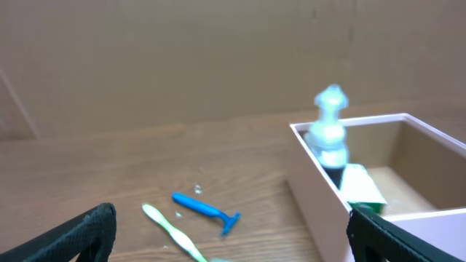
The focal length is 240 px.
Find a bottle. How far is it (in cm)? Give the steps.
Pixel: (325, 135)
Edges: (304, 136), (345, 136)
Span in the image = 345 - 304 = 41 px
Physical span: about 4.7 cm
Depth = focal length * physical span / span in the image = 240 * 4.7 / 41 = 27.5 cm
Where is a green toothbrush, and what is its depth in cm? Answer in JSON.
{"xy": [180, 237], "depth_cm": 30.0}
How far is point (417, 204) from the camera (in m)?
0.334
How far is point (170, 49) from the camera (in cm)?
53.9
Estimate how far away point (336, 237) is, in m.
0.232
